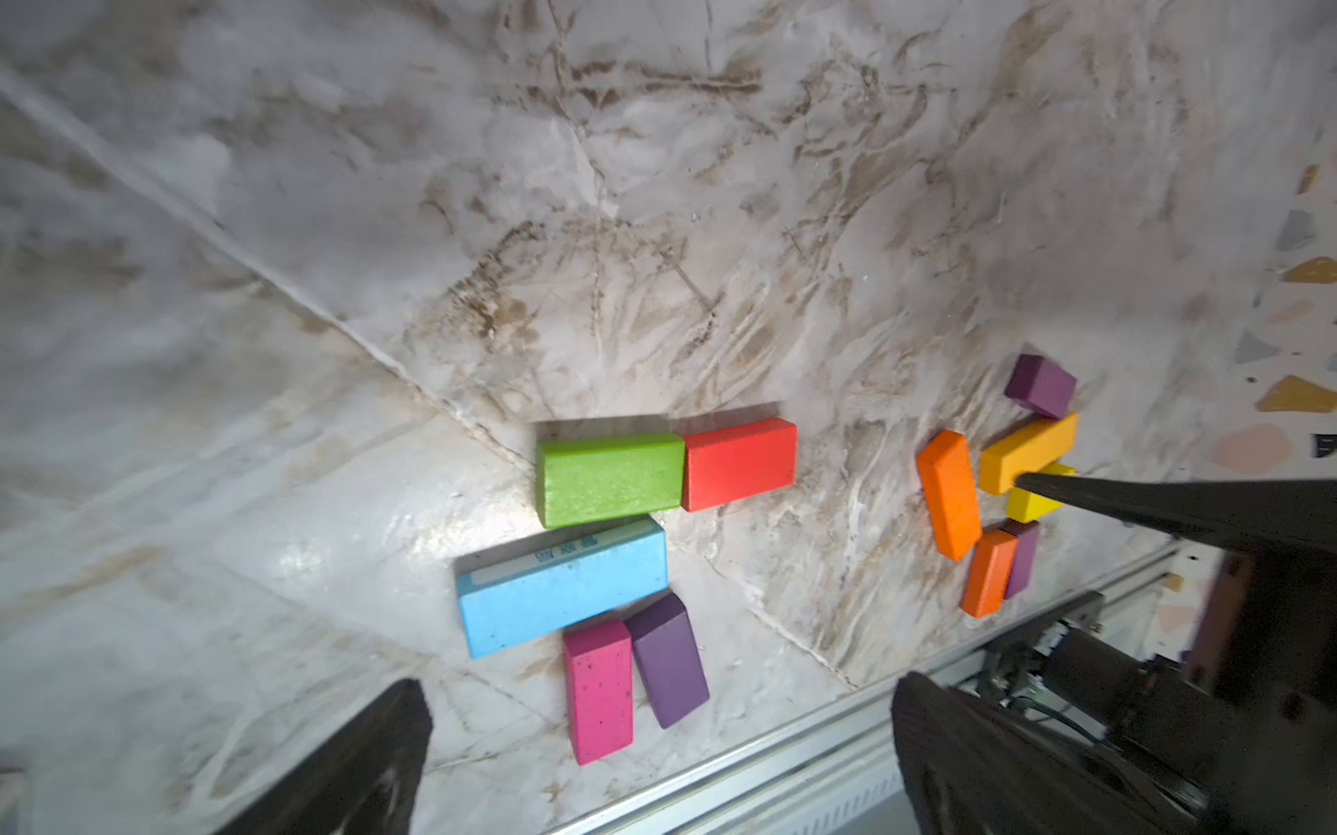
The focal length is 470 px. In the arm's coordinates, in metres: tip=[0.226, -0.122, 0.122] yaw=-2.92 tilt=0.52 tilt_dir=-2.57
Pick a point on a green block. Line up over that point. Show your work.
Green block: pixel (606, 476)
Going straight down, the gripper lands at: (533, 500)
Gap right in the image ~ 0.027 m
Gap up in the image ~ 0.006 m
Image right, in the arm's axes = (cos(yaw), sin(yaw)) = (cos(-2.92), sin(-2.92)) = (-0.976, -0.220)
Image up, in the arm's axes = (-sin(yaw), cos(yaw)) = (0.220, -0.976)
Move = gap right * image right + gap up * image up = 0.027 * (-0.976, -0.220) + 0.006 * (0.220, -0.976) = (-0.025, -0.012) m
Goal = tip + move = (0.226, -0.122) + (-0.025, -0.012) = (0.201, -0.134) m
Length of the move = sqrt((-0.025)**2 + (-0.012)**2) = 0.028 m
Lined up already (within 0.02 m)? 0.028 >= 0.02, so no
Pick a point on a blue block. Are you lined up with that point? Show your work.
Blue block: pixel (522, 598)
Going straight down, the gripper lands at: (533, 500)
Gap right in the image ~ -0.009 m
Gap up in the image ~ -0.035 m
Image right, in the arm's axes = (cos(yaw), sin(yaw)) = (cos(-2.92), sin(-2.92)) = (-0.976, -0.220)
Image up, in the arm's axes = (-sin(yaw), cos(yaw)) = (0.220, -0.976)
Move = gap right * image right + gap up * image up = -0.009 * (-0.976, -0.220) + (-0.035) * (0.220, -0.976) = (0.001, 0.036) m
Goal = tip + move = (0.226, -0.122) + (0.001, 0.036) = (0.227, -0.086) m
Length of the move = sqrt(0.001**2 + 0.036**2) = 0.036 m
Lined up (within 0.02 m)? 0.036 >= 0.02, so no
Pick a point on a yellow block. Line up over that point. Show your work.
Yellow block: pixel (1037, 444)
Going straight down, the gripper lands at: (533, 500)
Gap right in the image ~ 0.350 m
Gap up in the image ~ -0.030 m (measured parallel to the ground, though from here the point appears above the landing spot)
Image right, in the arm's axes = (cos(yaw), sin(yaw)) = (cos(-2.92), sin(-2.92)) = (-0.976, -0.220)
Image up, in the arm's axes = (-sin(yaw), cos(yaw)) = (0.220, -0.976)
Move = gap right * image right + gap up * image up = 0.350 * (-0.976, -0.220) + (-0.030) * (0.220, -0.976) = (-0.348, -0.048) m
Goal = tip + move = (0.226, -0.122) + (-0.348, -0.048) = (-0.122, -0.170) m
Length of the move = sqrt((-0.348)**2 + (-0.048)**2) = 0.351 m
Lined up already (within 0.02 m)? 0.351 >= 0.02, so no
